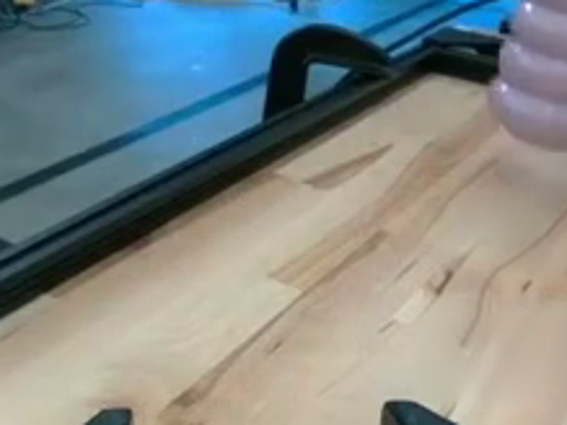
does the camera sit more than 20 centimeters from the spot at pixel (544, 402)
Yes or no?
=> Yes
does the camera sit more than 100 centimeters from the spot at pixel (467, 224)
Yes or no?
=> No
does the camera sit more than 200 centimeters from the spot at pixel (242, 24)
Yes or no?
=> Yes
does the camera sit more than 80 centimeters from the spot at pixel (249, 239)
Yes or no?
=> No
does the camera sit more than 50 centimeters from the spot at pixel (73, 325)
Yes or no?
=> No
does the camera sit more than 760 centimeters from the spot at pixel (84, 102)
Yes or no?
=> No
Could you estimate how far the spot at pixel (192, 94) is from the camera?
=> Approximately 320.9 centimeters
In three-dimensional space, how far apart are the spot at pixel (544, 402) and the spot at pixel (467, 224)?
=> Approximately 16.8 centimeters
